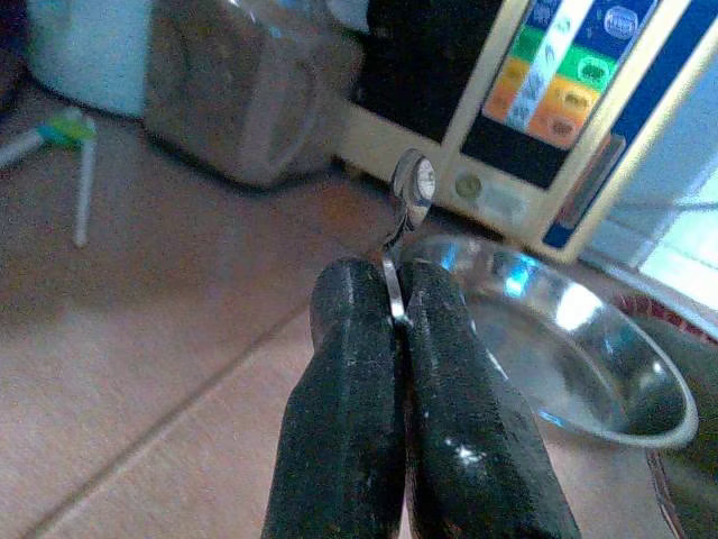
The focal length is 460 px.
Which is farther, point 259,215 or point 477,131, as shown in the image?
point 477,131

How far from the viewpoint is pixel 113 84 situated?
0.308 metres

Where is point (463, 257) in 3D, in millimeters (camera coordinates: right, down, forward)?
(65, -7, 295)

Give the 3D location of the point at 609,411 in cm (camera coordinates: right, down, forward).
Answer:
(13.3, 7.7, 24.3)

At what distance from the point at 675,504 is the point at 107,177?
0.333 m

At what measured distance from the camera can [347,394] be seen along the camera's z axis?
60 mm

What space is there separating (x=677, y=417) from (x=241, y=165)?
0.908 feet

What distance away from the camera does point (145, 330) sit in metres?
0.178

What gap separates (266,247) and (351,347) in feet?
0.651

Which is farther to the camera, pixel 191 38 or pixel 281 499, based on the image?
pixel 191 38

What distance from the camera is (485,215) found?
344mm

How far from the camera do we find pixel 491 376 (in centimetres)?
6.4

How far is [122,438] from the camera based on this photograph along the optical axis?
0.140m

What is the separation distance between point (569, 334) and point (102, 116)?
349mm

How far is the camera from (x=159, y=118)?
0.292 metres

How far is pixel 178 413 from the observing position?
6.06 inches

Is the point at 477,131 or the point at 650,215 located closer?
the point at 477,131

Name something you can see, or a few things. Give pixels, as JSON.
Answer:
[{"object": "thin metal spoon", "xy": [405, 191]}]
